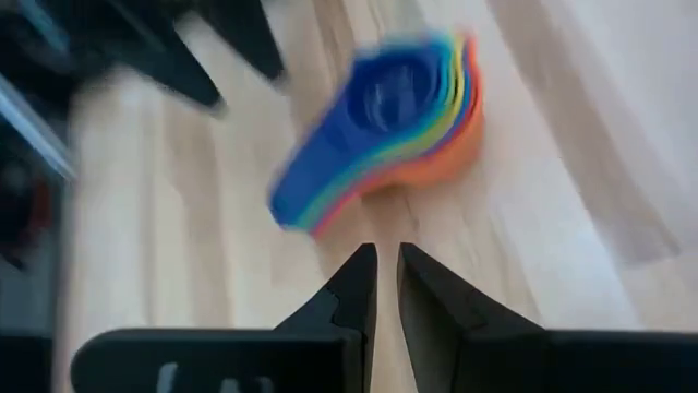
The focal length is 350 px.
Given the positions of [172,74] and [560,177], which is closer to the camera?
[172,74]

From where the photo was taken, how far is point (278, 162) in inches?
11.83

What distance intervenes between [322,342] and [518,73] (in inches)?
9.78

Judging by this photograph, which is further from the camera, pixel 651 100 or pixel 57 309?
pixel 57 309

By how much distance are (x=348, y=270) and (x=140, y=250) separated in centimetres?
33.4

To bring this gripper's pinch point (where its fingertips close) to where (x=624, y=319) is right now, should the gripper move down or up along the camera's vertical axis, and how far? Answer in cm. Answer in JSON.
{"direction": "down", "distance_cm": 4.3}

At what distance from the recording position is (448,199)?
23.4 cm

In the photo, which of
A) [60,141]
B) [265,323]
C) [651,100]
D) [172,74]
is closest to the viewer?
[172,74]

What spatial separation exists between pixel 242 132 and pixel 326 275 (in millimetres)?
159

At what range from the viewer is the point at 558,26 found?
0.23 meters

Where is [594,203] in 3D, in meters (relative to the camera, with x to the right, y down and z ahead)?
(0.135, 0.002, 0.199)

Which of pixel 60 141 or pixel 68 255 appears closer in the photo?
pixel 68 255

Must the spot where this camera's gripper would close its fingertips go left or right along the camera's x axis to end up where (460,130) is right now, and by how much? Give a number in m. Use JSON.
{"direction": "right", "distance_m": 0.044}

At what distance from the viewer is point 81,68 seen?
46.1cm

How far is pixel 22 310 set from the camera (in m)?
0.40

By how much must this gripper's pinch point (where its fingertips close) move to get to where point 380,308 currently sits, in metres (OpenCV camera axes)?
(0.005, 0.053, 0.126)

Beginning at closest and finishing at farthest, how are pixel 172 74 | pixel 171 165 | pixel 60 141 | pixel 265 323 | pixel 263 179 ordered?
pixel 172 74
pixel 265 323
pixel 263 179
pixel 171 165
pixel 60 141

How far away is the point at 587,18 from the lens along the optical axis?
8.85 inches

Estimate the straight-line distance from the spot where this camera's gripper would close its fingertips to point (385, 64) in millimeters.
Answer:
129

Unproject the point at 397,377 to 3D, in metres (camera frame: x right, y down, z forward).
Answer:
(0.026, 0.110, 0.220)

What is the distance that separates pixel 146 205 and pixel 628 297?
39.6 cm

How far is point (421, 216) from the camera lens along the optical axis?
0.24 meters

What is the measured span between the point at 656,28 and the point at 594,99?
5.3cm

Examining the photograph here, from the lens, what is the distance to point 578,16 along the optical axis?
8.94 inches

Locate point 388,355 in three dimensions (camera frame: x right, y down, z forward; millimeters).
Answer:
(21, 99, 225)

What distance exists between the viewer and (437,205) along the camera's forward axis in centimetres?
23.6

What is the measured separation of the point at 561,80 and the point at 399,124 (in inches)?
4.68
